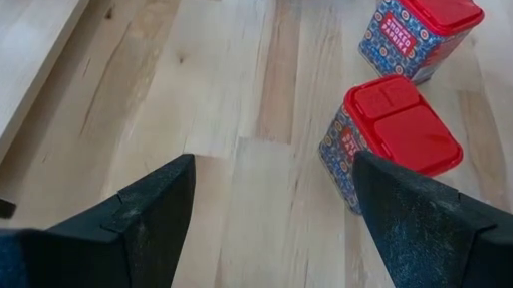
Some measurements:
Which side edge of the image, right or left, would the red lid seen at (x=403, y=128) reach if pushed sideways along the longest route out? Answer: left
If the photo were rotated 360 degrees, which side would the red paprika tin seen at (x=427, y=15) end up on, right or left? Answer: right
